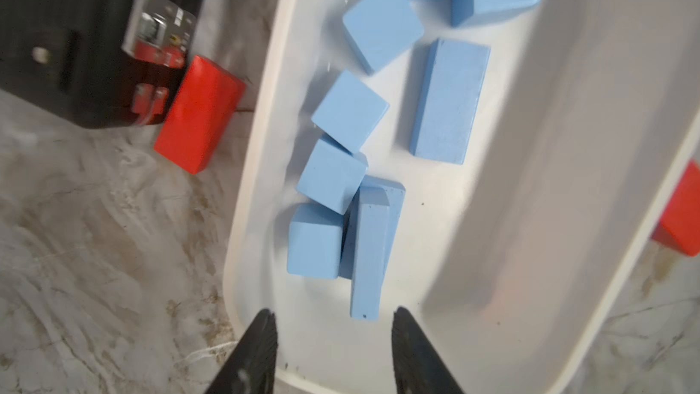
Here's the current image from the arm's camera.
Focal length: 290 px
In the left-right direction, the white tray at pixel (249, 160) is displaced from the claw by 36 mm to the left.
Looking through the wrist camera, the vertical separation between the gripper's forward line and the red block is 32 mm up.
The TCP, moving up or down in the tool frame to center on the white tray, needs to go 33 mm up.
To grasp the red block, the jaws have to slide left.
